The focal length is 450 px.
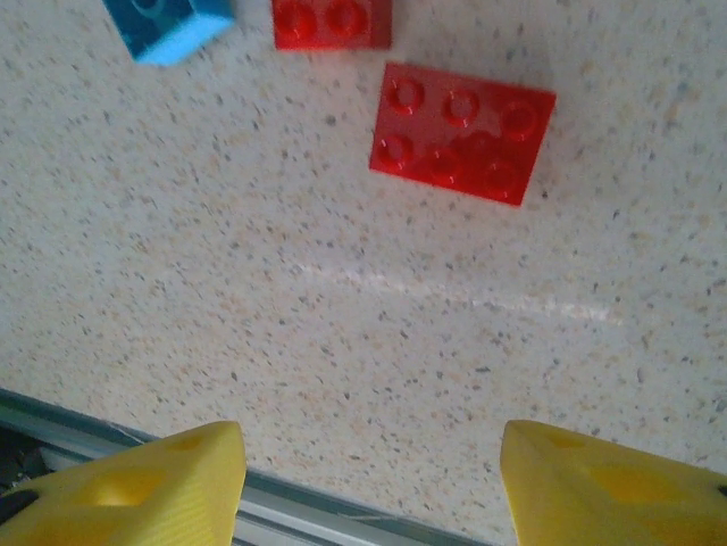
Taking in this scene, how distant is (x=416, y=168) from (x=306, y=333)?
9.7cm

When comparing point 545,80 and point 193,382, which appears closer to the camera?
point 545,80

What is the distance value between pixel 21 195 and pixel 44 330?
0.285 ft

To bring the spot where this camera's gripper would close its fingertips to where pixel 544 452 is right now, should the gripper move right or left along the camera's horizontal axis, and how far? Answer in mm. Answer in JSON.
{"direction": "right", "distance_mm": 29}

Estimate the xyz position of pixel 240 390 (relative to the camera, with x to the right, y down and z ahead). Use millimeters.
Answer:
(-65, 58, 229)

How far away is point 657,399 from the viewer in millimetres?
157

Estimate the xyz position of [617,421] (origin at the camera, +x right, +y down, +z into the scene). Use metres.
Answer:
(0.095, 0.054, 0.166)

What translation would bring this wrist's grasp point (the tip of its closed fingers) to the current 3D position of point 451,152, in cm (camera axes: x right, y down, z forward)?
(2.3, -7.0, 3.3)

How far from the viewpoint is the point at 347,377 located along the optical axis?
20.1cm

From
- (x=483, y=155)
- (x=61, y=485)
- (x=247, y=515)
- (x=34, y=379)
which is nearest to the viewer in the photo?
(x=61, y=485)

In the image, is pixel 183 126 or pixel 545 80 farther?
pixel 183 126

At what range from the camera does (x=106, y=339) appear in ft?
0.82

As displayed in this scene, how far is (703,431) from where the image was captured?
0.16m

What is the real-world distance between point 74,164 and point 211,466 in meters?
0.19

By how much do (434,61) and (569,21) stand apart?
0.04 metres

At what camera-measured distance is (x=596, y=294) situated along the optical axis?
0.15 meters

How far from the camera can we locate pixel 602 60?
0.406 ft

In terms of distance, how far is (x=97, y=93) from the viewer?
18.6cm

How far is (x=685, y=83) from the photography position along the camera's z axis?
12.0 centimetres

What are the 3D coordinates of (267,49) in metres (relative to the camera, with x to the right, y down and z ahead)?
(-0.034, -0.080, 0.154)

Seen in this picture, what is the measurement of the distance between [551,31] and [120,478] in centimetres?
14.8

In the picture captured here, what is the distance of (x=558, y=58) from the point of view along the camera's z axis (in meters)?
0.13

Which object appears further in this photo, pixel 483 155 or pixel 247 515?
pixel 247 515

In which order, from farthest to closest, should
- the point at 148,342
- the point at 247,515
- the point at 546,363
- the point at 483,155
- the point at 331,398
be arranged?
the point at 247,515, the point at 148,342, the point at 331,398, the point at 546,363, the point at 483,155

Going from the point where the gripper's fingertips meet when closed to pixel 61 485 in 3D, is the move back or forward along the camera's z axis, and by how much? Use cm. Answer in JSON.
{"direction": "back", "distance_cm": 2.8}

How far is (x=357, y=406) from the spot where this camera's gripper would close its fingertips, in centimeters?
11.6

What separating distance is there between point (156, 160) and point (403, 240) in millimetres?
112
